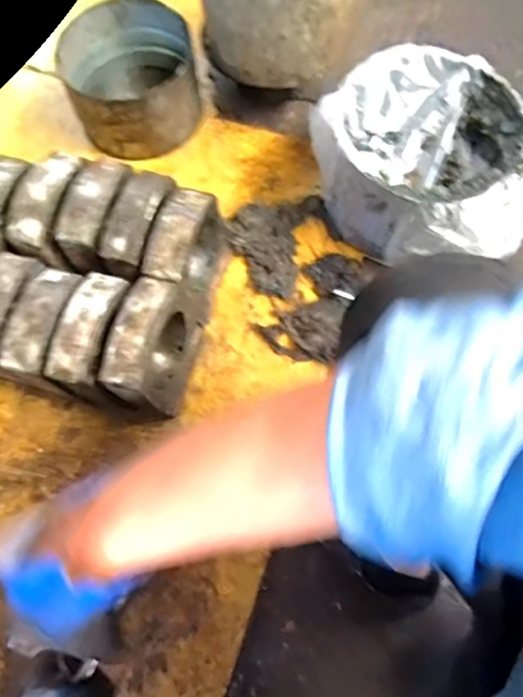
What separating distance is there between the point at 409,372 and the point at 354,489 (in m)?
0.051

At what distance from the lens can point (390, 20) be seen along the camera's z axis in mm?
1161

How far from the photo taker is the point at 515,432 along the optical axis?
15.8 cm

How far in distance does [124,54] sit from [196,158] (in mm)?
279

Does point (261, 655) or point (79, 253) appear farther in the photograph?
point (79, 253)

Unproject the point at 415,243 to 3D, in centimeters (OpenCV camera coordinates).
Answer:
(25.2, -17.1, 79.8)

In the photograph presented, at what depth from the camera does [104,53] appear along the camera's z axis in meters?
1.050

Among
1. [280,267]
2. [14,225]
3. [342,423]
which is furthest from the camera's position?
[280,267]

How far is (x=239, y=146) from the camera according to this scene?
3.419 feet

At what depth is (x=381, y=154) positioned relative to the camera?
861mm

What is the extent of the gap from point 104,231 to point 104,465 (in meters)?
0.370

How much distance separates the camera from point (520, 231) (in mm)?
761

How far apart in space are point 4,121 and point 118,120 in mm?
369

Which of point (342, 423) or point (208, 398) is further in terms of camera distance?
point (208, 398)

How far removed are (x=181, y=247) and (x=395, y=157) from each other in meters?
0.427

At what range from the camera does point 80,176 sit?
0.769m

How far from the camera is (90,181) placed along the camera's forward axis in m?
0.760

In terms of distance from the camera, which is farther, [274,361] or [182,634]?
[274,361]

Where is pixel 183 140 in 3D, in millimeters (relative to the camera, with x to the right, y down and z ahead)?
(-162, -434, 1033)

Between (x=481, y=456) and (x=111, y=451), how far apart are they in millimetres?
719

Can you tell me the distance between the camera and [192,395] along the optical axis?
2.695 ft

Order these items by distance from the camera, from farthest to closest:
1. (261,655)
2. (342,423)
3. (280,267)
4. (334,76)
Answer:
1. (334,76)
2. (280,267)
3. (261,655)
4. (342,423)

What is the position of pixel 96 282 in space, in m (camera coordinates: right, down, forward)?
(-0.235, -0.093, 0.697)
